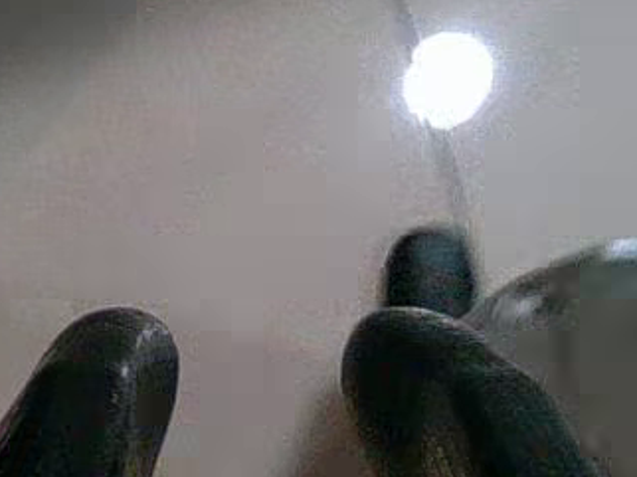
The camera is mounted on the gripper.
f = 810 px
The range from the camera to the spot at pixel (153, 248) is 61 cm.
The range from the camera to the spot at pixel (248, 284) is 61 cm.
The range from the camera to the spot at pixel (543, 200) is 62 cm.
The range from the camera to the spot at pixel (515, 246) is 62 cm.
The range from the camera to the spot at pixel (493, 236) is 62 cm.
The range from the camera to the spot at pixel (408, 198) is 62 cm.
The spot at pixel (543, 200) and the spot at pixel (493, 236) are 4 cm apart.
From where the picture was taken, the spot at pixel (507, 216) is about 62 cm away.
